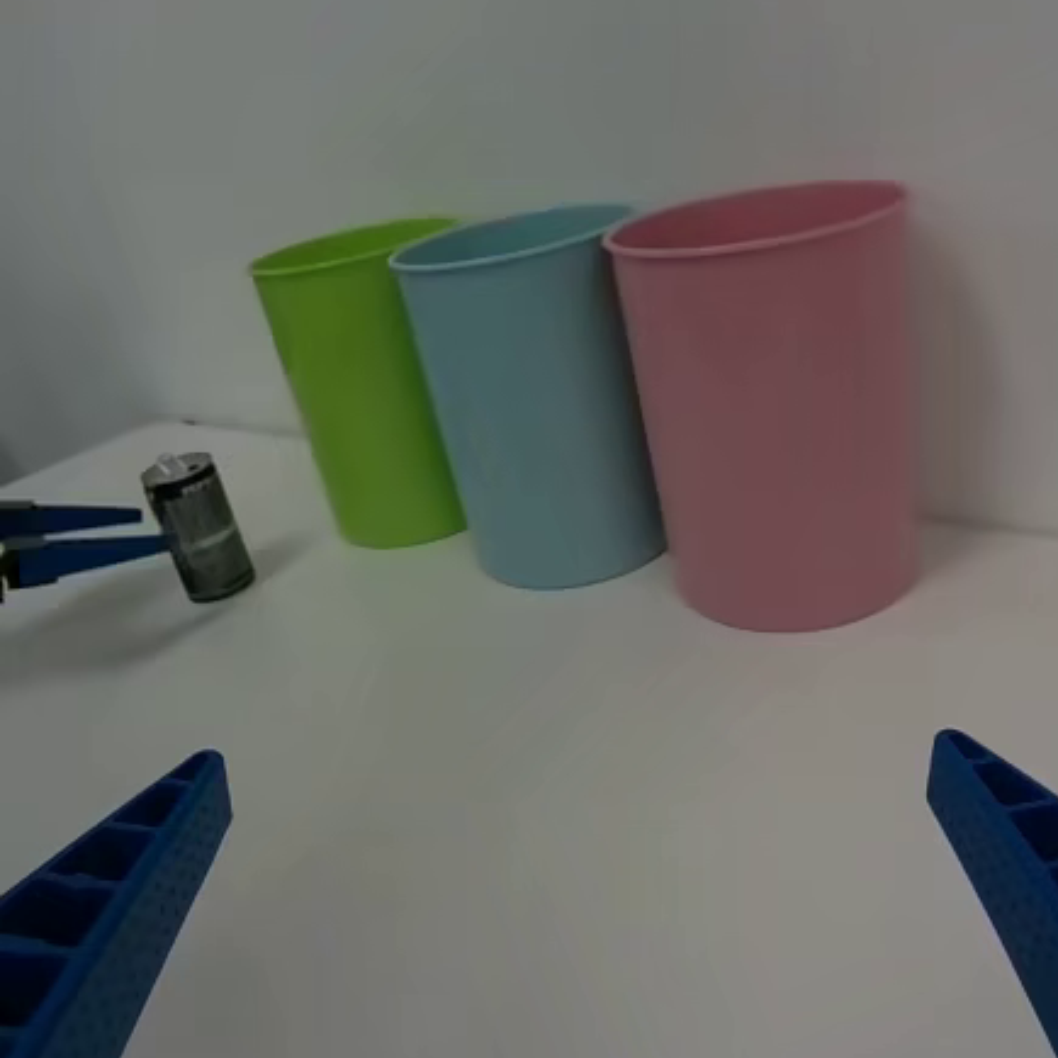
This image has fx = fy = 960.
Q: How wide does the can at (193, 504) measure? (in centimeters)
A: 4.7 cm
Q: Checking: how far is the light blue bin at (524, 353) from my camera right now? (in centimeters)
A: 53.1 cm
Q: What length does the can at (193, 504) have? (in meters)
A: 0.109 m
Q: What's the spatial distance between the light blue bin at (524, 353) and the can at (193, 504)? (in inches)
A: 11.0 in
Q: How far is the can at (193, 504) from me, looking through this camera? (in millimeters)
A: 657 mm
